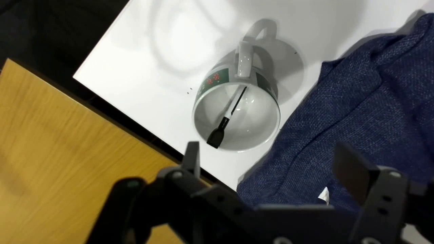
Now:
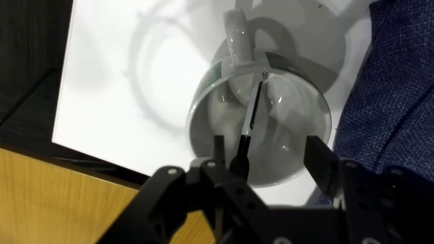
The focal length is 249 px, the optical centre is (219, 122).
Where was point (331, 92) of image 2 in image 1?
[284, 105]
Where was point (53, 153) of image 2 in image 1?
[70, 86]
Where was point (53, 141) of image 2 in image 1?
[73, 77]
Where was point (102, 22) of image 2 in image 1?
[153, 10]
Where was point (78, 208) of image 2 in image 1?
[70, 134]
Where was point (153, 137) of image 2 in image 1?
[156, 98]
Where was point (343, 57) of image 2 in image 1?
[298, 87]
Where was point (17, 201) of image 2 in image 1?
[17, 114]
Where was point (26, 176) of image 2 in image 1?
[37, 97]
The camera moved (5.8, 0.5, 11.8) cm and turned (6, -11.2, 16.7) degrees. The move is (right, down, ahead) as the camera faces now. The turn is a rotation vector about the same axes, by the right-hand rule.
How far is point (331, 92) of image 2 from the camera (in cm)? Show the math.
Match in image 1: (284, 105)
Lens distortion: small
Without the rotation = (284, 105) rotated by (-6, 11.2, -16.7) degrees = (334, 104)
Shift in y = 104 - 92 = 12 px
Pixels from centre = 104 - 122 = -18 px
Depth = (focal length * move down - pixels from centre * move ahead) / shift = (249 * 0.5 - (-18) * 11.8) / 12 = (124.5 - (-212.4)) / 12 = 336.9 / 12 = 28.1 cm
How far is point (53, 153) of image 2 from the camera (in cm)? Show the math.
Match in image 1: (70, 86)
Lens distortion: small
Without the rotation = (70, 86) rotated by (-6, 11.2, -16.7) degrees = (129, 148)
Shift in x = 129 - 53 = 76 px
Pixels from centre = 129 - 219 = -90 px
Depth = (focal length * move right - pixels from centre * move ahead) / shift = (249 * 5.8 - (-90) * 11.8) / 76 = (1444.2 - (-1062)) / 76 = 2506.2 / 76 = 33.0 cm
